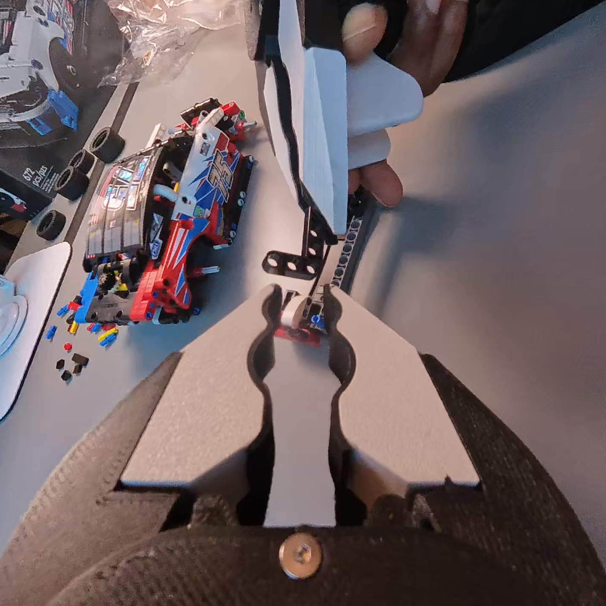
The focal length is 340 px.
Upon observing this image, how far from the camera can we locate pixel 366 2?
0.13 metres

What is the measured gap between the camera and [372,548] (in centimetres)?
4.9

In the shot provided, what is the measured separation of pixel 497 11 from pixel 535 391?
237mm

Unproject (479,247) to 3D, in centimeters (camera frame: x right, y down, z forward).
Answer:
(9.7, -2.9, 19.1)

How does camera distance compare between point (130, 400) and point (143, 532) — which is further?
point (130, 400)

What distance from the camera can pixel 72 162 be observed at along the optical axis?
0.53m

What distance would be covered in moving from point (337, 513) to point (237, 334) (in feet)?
0.41

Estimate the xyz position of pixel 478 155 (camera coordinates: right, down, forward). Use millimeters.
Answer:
(107, -89, 215)

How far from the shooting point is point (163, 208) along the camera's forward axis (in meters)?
0.26

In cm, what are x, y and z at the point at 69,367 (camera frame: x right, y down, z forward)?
(-23.2, 6.6, 33.8)

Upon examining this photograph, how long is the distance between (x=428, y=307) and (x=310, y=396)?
0.278 feet

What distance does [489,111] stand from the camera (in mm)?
224

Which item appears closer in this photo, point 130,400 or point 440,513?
point 440,513

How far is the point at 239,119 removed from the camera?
1.099 feet

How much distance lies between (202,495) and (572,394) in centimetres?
15.8

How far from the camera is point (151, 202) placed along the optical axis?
254 mm

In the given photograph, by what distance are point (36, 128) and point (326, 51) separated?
0.57m

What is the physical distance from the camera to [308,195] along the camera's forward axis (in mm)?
145

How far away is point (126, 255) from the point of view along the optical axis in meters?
0.26

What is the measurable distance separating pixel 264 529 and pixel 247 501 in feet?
0.54
